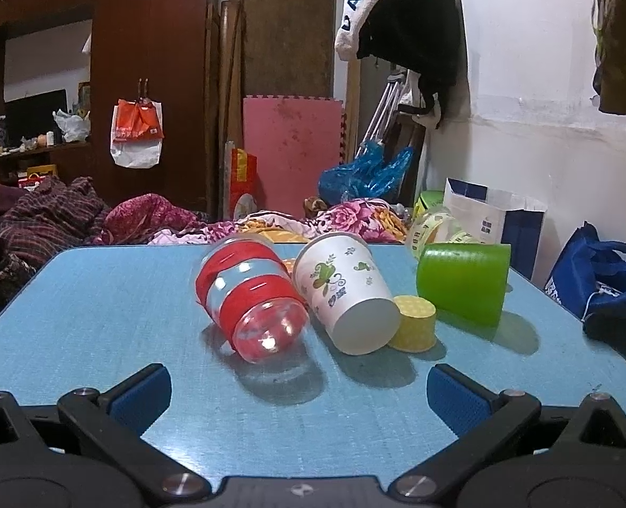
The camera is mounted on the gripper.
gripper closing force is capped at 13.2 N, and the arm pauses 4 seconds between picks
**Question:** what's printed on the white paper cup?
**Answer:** green butterflies and small markings

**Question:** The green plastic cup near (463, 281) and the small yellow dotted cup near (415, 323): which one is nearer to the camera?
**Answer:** The small yellow dotted cup.

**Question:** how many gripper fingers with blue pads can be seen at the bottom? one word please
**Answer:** two

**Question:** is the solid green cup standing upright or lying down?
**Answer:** it's lying on its side.

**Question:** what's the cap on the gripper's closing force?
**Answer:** 13.2 N

